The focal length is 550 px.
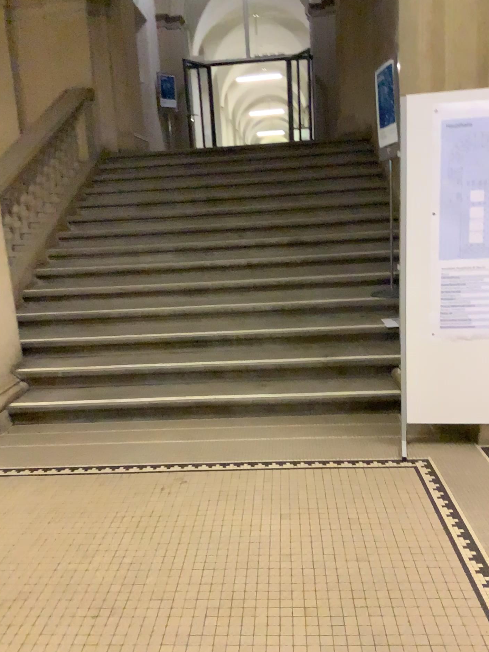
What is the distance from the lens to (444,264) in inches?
118

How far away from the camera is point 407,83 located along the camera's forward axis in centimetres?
328

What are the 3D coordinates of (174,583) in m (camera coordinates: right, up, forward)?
(-0.27, -1.00, 2.17)

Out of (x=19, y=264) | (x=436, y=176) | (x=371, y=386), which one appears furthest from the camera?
(x=19, y=264)

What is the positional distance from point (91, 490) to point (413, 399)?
1848 mm

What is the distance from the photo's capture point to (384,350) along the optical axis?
4.18m

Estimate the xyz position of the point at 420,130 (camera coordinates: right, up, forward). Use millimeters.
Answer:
(927, 1029, 2894)

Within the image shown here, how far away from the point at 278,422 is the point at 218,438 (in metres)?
0.44

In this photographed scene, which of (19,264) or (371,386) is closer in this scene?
(371,386)

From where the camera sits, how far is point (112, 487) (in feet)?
9.58

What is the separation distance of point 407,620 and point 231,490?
1.13 metres

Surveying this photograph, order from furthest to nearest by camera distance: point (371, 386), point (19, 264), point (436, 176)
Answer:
point (19, 264) → point (371, 386) → point (436, 176)

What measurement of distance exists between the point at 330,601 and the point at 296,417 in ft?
5.83

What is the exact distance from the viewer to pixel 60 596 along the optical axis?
84.1 inches

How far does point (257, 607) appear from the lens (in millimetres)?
2025

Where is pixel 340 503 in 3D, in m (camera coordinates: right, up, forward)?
(0.46, -0.85, 2.66)

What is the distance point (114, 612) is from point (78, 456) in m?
1.43

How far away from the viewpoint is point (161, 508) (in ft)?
8.92

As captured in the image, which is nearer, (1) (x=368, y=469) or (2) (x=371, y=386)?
(1) (x=368, y=469)

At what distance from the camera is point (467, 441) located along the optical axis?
325 centimetres

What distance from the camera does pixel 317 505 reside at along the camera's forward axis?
2.65 m

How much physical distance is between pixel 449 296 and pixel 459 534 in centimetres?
127
